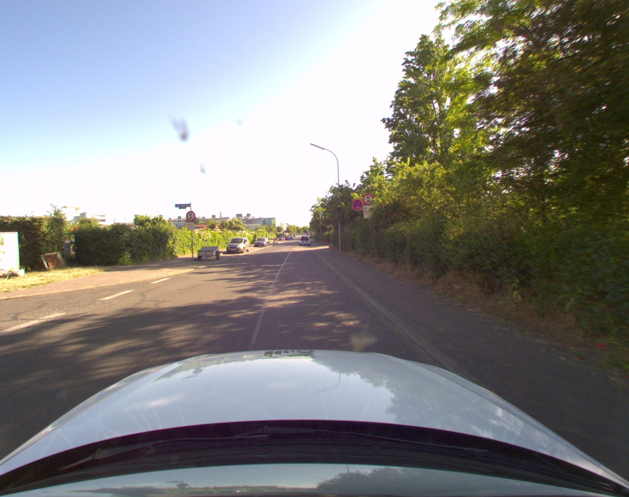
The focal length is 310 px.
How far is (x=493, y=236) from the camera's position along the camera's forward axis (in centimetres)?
594

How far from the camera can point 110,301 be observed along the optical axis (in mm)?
7459

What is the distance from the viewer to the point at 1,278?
443 inches

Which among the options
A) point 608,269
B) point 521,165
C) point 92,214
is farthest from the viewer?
point 92,214

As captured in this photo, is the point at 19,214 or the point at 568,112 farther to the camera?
the point at 19,214

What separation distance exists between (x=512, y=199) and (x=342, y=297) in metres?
4.22

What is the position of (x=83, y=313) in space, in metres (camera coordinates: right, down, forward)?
(-4.86, 1.36, 6.05)

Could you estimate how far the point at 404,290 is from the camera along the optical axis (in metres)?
8.06

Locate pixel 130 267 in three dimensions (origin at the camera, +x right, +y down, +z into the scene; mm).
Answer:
(-9199, 963, 14436)

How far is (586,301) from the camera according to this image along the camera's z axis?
171 inches

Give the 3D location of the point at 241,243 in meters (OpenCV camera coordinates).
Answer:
(-7.41, -0.49, 29.90)

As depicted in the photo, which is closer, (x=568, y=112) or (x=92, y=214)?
(x=568, y=112)

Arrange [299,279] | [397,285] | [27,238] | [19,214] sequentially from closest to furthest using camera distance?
[397,285] < [299,279] < [27,238] < [19,214]

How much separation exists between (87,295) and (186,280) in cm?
312

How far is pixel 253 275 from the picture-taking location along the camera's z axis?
38.1ft

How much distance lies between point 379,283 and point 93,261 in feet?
51.1

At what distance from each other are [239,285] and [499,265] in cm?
662

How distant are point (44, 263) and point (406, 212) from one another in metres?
16.9

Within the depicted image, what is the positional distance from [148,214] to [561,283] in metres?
39.0

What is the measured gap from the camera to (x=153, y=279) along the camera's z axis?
1151cm

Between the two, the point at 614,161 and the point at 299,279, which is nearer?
the point at 614,161

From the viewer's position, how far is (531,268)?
517 cm

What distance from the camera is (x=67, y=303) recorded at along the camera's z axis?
24.1 ft
